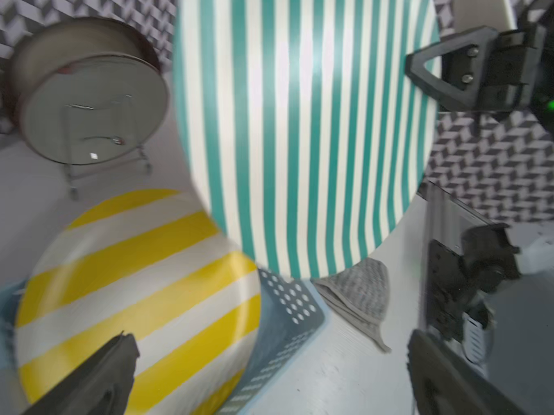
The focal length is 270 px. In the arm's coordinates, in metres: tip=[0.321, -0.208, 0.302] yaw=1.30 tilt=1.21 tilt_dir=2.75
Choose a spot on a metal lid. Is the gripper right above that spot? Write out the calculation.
Metal lid: at (90, 106)
Where the gripper would land: (164, 409)
Offset right in the picture ≈ -0.163 m
Offset up in the picture ≈ 0.290 m
Picture right, in the arm's axes = (cos(yaw), sin(yaw)) = (cos(1.30), sin(1.30)) = (0.267, 0.964)
Picture up, in the arm's axes = (-sin(yaw), cos(yaw)) = (-0.964, 0.267)
Move = offset right × picture right + offset up × picture up = -0.163 × (0.267, 0.964) + 0.290 × (-0.964, 0.267) = (-0.323, -0.080) m
Goal = tip + move = (0.321, -0.208) + (-0.323, -0.080) = (-0.002, -0.288) m
Length of the move = √((-0.323)² + (-0.080)²) = 0.333 m
Lined up (within 0.02 m)? 0.333 ≥ 0.02, so no
